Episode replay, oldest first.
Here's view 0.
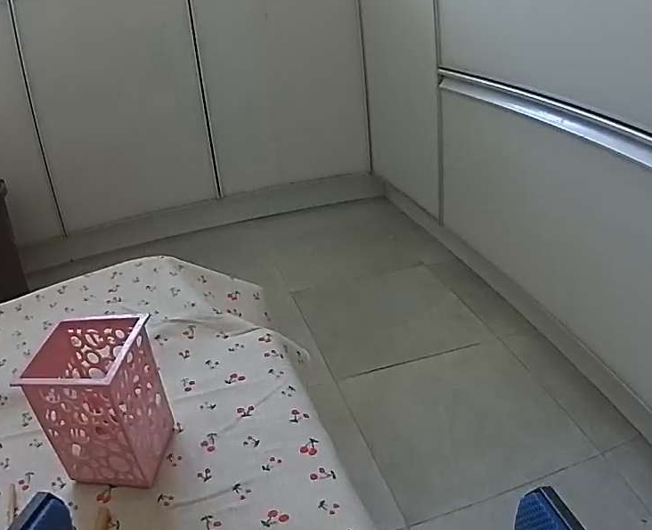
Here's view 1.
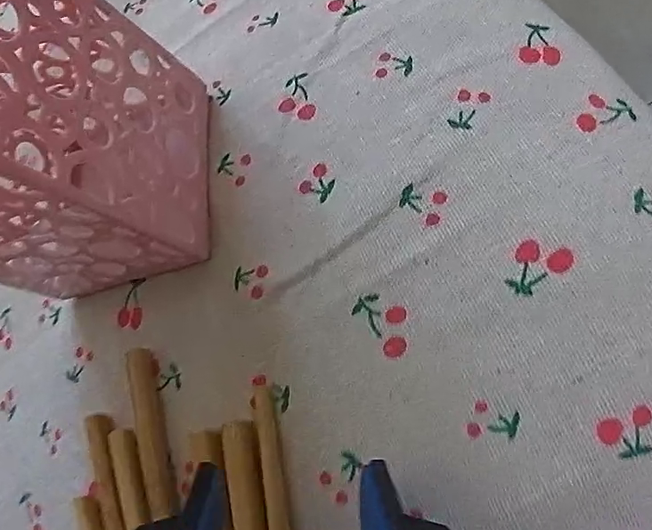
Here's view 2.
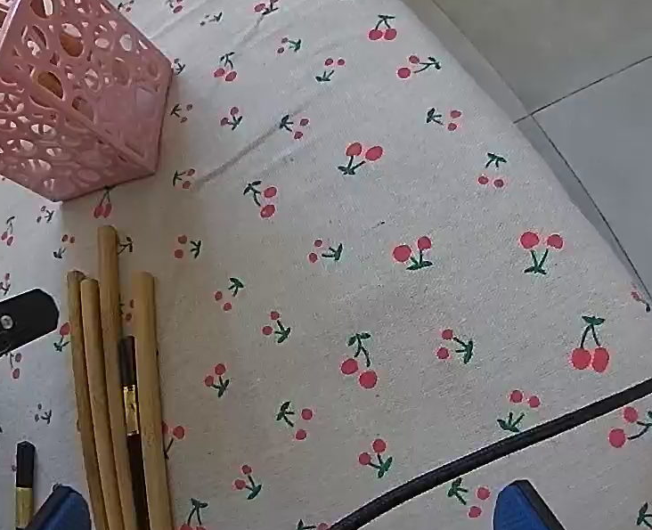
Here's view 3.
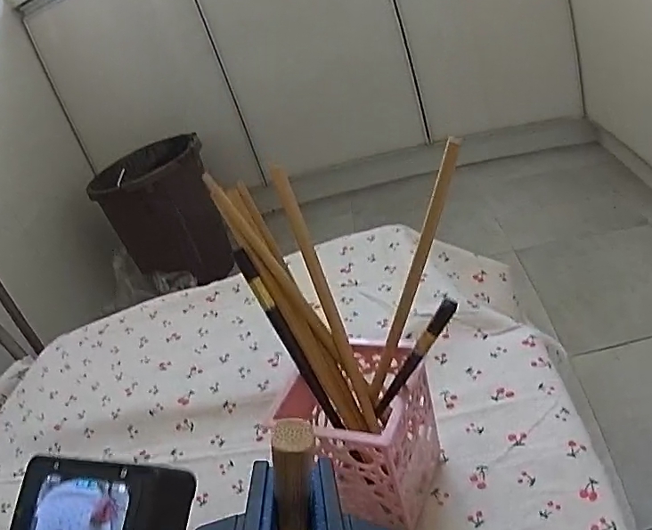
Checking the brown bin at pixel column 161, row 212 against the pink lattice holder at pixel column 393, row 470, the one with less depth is the pink lattice holder.
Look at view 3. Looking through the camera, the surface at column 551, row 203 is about 1096 millimeters away.
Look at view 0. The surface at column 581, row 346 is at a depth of 780 millimeters.
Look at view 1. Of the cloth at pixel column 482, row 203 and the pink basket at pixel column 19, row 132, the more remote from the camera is the cloth.
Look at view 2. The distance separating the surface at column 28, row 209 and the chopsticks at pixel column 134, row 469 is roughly 162 millimeters.
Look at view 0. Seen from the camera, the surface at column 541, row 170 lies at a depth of 759 millimeters.
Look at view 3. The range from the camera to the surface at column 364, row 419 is 321 millimeters.
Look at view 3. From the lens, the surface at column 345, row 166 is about 1315 millimeters away.
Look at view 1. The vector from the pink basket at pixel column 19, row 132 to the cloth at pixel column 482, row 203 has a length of 111 millimeters.
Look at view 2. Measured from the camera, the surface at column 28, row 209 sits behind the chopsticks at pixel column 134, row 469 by 76 millimeters.
